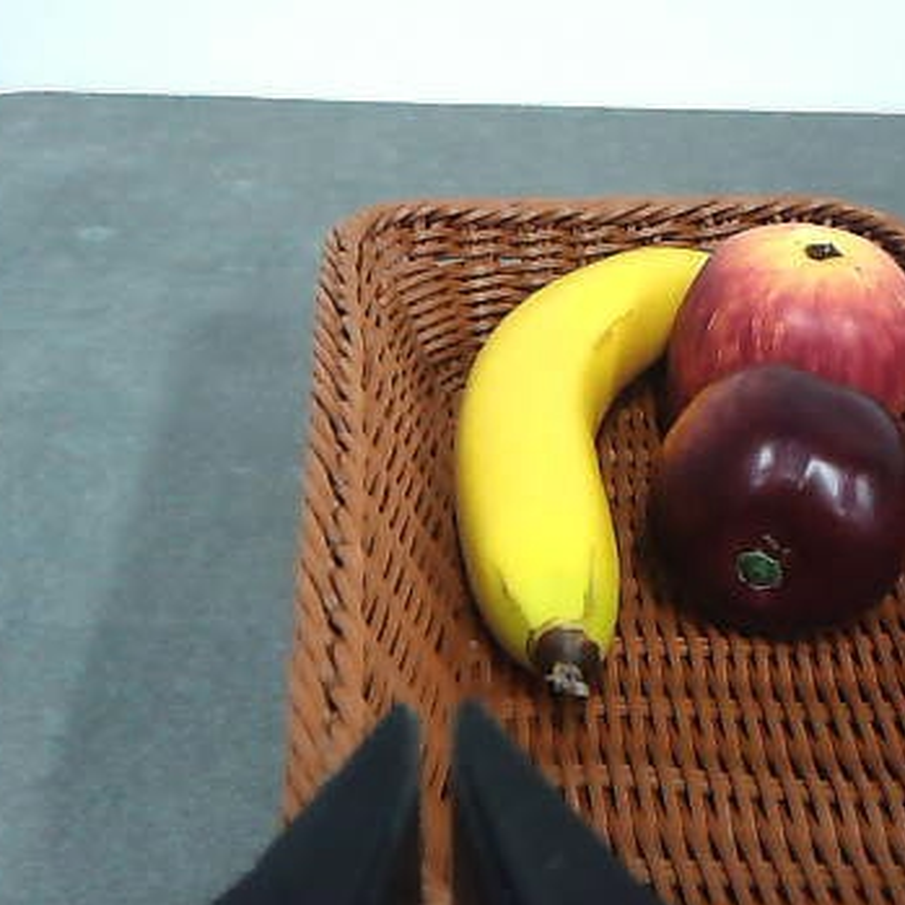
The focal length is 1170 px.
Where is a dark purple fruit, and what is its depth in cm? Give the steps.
Location: (789, 499)
Edge pixels: (754, 628), (817, 376)
Apparent size = √((817 - 754)² + (628 - 376)²) = 260 px
True size ≈ 6.3 cm
Distance from the camera = focal length · true size / apparent size = 1170 · 6.3 / 260 = 28.4 cm
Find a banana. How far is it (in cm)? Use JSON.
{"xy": [535, 525], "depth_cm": 26.9}
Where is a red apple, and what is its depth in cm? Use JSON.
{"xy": [807, 296], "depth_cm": 31.7}
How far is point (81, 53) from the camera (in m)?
0.69
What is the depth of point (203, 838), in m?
0.25
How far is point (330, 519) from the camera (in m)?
0.24
